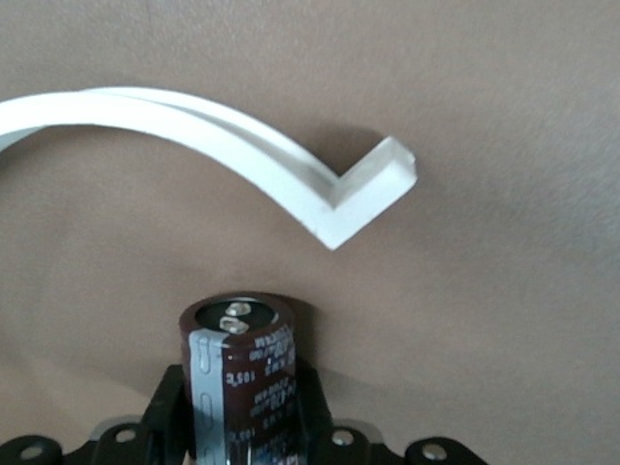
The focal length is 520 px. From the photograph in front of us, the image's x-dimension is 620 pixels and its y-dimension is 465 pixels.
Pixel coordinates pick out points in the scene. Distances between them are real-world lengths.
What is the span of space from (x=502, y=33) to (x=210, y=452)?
0.129 meters

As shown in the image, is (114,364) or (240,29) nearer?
(240,29)

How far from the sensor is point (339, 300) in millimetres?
152

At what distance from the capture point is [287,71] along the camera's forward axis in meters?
0.133

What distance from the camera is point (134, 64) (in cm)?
13.4

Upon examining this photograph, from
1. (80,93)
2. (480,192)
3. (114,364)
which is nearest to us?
(80,93)

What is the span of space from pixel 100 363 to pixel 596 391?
0.151m

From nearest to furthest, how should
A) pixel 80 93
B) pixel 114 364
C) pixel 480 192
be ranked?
1. pixel 80 93
2. pixel 480 192
3. pixel 114 364

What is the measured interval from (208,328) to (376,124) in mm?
69

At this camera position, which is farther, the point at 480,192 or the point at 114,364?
the point at 114,364

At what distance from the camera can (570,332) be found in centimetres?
15.1

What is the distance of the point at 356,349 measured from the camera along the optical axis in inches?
6.15

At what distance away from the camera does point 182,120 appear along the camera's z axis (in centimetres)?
11.3

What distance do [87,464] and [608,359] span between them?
0.141 meters

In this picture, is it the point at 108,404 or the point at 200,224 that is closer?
the point at 200,224

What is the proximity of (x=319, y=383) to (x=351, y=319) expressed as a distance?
2.1cm

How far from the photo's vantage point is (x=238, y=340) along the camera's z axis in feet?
0.418

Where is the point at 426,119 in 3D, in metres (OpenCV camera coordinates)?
(0.030, -0.029, 0.135)

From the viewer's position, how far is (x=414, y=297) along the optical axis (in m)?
0.150

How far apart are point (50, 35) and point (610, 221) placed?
15.7cm

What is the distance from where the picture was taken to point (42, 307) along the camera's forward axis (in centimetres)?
15.7

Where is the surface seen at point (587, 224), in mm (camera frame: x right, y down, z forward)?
(73, -2, 142)

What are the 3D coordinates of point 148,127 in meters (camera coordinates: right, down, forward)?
(-0.036, -0.024, 0.114)
